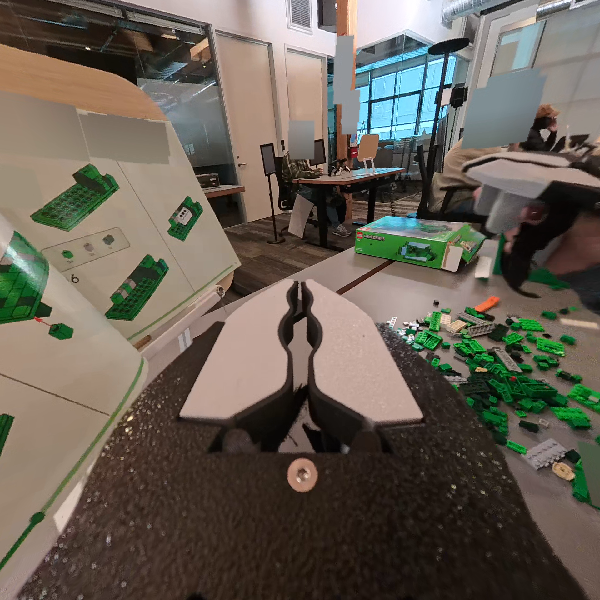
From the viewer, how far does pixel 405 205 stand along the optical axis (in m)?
4.496

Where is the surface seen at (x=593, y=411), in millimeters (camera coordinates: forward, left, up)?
(311, -363, -138)

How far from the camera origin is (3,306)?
119mm

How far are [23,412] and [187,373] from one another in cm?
10.5

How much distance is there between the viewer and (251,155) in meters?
4.045

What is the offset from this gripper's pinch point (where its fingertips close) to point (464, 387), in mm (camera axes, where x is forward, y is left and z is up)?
(199, -224, -129)

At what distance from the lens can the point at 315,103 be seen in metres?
4.550

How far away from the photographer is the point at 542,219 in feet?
0.706

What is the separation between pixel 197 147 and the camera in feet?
11.463

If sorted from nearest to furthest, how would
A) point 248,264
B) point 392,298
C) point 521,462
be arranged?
1. point 521,462
2. point 392,298
3. point 248,264

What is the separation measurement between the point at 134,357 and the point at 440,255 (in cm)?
70.9

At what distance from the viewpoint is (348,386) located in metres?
0.072

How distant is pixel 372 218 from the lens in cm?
357.3

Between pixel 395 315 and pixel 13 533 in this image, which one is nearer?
pixel 13 533

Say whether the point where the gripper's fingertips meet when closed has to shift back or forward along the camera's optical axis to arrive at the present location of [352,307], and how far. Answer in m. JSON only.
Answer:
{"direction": "back", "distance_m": 0.039}

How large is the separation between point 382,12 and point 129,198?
217.50 inches

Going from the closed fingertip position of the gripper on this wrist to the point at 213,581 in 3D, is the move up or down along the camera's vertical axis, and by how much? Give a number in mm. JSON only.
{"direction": "down", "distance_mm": 51}

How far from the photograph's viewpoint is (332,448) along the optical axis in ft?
0.963

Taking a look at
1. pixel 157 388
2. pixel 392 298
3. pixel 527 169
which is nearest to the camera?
pixel 157 388

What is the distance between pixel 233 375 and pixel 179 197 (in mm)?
267

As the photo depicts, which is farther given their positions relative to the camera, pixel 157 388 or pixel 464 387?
pixel 464 387

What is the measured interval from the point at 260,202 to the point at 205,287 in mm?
4517

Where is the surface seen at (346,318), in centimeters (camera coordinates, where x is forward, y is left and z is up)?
(9.8, -1.8, -0.7)

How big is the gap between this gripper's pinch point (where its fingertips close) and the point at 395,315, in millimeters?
422

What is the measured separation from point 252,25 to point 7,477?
5046mm

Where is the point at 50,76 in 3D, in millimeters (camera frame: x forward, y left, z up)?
(187, 186, 166)

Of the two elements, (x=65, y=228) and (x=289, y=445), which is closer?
(x=65, y=228)
